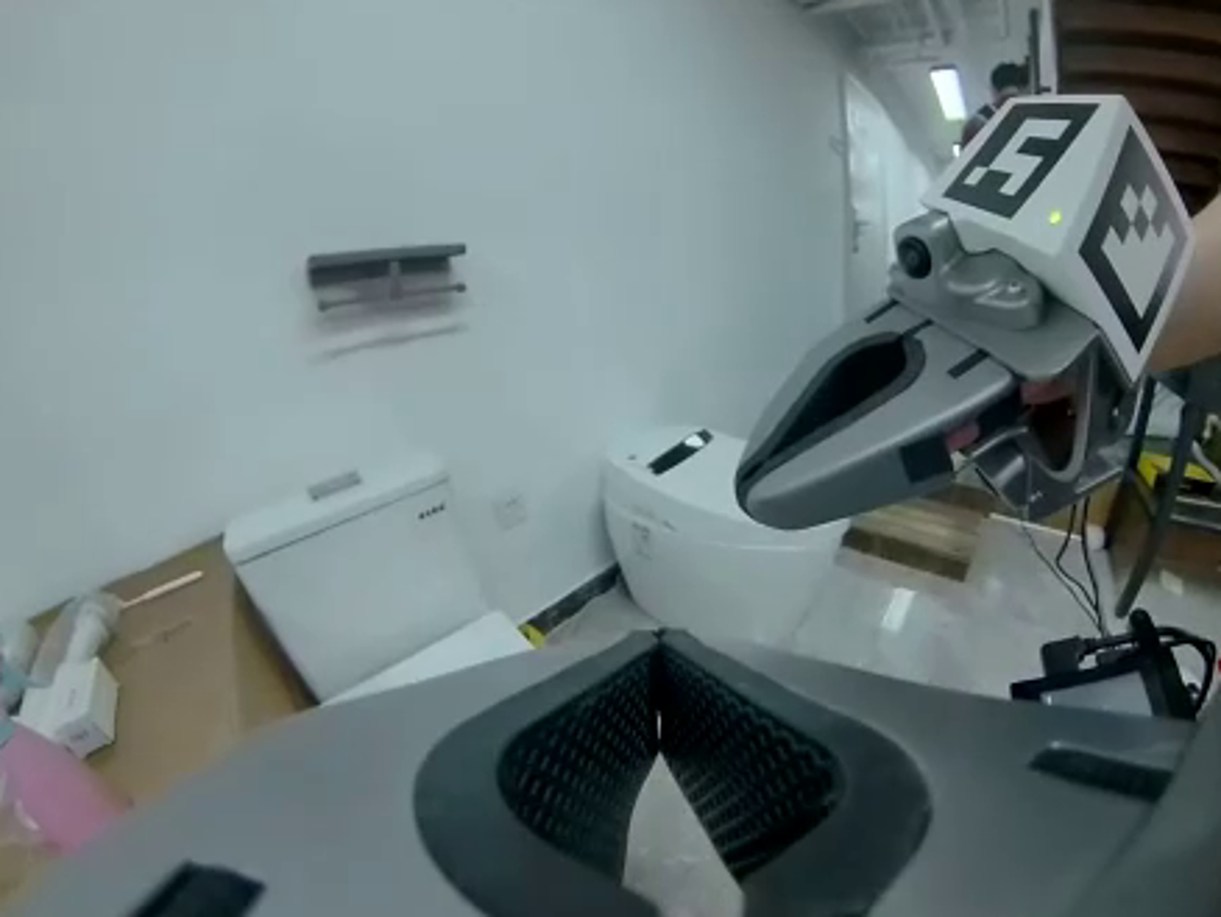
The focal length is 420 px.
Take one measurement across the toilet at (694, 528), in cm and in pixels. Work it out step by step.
Physical size: about 64.1 cm
Endpoints: (603, 483), (817, 590)
Apparent size = sqrt((817 - 603)^2 + (590 - 483)^2) = 239 px
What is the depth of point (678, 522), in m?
1.015
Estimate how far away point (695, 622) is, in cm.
112.4
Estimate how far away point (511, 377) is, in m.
1.005
